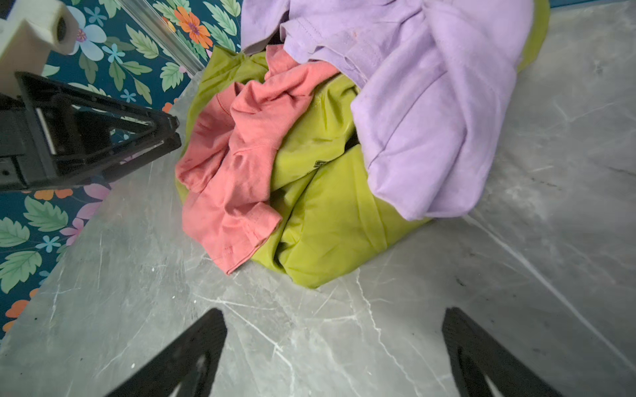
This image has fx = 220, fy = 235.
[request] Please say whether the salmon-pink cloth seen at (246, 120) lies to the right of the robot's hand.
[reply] no
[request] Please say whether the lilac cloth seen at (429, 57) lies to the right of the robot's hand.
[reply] yes
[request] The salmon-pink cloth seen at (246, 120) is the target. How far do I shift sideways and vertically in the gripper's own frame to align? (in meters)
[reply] 0.073 m left, 0.052 m up
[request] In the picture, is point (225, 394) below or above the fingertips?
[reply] below
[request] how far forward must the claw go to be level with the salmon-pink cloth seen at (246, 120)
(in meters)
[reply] about 0.141 m
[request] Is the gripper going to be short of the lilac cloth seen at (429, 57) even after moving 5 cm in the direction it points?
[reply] yes
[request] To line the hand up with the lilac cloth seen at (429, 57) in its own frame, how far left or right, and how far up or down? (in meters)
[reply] 0.065 m right, 0.095 m up
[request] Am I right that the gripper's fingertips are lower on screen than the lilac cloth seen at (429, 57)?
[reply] yes
